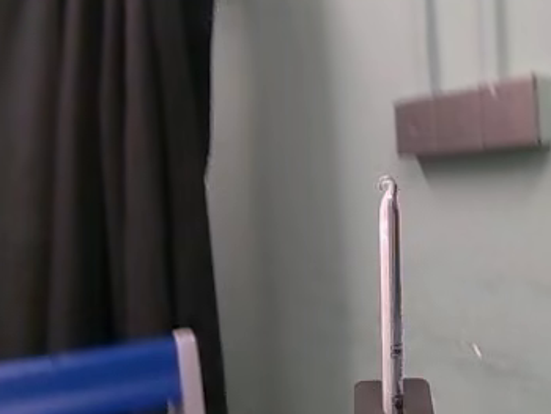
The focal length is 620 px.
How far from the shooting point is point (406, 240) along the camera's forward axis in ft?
3.291

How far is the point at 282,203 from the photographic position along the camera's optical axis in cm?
133.5

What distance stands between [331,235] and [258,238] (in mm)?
285

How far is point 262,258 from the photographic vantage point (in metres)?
1.432

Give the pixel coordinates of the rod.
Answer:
(391, 292)

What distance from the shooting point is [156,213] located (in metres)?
1.071

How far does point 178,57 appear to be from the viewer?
1.102 meters

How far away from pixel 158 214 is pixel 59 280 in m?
0.260

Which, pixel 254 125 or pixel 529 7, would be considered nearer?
pixel 529 7

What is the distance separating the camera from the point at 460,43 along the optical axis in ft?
2.868

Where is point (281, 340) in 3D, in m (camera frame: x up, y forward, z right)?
(-0.290, 1.374, 0.016)

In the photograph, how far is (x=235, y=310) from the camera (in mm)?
1558

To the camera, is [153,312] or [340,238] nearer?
[153,312]

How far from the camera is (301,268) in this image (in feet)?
4.219

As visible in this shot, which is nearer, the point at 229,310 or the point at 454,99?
the point at 454,99

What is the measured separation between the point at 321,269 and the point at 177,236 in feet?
0.989

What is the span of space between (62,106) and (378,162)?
60.5 cm

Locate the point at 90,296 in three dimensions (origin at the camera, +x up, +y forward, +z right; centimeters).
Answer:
(-16.4, 120.2, -33.6)
